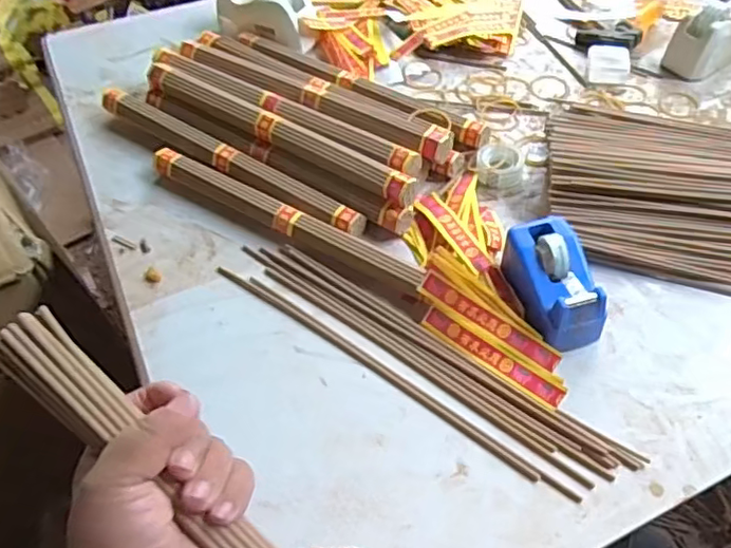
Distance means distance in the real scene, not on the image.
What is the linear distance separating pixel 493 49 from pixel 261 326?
441 millimetres

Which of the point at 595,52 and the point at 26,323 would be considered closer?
the point at 26,323

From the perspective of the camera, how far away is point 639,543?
2.474 ft

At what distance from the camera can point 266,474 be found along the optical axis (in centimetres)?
43.4

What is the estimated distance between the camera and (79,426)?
30.3 cm

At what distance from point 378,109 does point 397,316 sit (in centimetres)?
24.3

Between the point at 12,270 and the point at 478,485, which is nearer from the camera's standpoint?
the point at 478,485

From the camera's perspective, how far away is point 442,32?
74.8 centimetres

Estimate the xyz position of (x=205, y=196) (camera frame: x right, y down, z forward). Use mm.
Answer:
(-142, -68, 610)

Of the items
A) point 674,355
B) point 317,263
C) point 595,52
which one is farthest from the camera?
point 595,52

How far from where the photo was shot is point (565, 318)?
457 millimetres

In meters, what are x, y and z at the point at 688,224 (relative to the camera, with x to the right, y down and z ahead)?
(0.286, -0.044, 0.538)

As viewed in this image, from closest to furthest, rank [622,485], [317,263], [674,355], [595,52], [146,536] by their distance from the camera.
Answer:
1. [146,536]
2. [622,485]
3. [674,355]
4. [317,263]
5. [595,52]

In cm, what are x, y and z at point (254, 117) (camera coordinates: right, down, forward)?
(-10.0, -14.3, 62.7)

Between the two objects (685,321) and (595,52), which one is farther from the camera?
(595,52)

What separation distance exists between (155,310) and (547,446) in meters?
0.329

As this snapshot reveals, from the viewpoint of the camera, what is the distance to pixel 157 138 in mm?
650

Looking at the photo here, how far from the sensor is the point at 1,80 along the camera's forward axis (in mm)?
1256

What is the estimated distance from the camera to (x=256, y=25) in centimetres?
76.6

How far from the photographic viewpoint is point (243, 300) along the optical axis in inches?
21.37

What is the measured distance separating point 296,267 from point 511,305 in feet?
0.612

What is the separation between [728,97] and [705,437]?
1.421 ft

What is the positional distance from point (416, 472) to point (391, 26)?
1.819 feet
